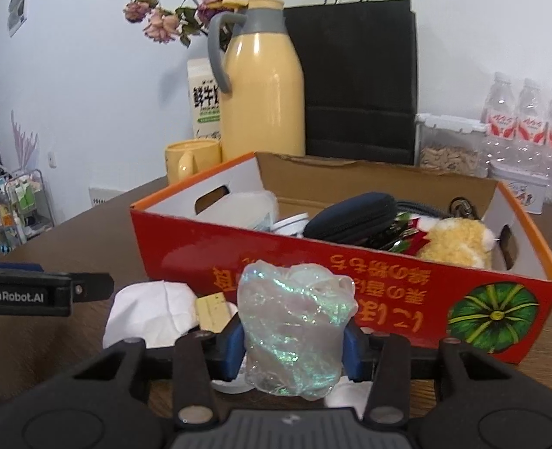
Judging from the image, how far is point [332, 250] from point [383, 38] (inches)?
17.2
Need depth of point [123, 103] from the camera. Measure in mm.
946
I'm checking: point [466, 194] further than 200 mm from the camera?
Yes
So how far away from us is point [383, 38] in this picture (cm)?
44.8
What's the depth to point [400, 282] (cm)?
17.6
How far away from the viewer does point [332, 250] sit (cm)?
18.7
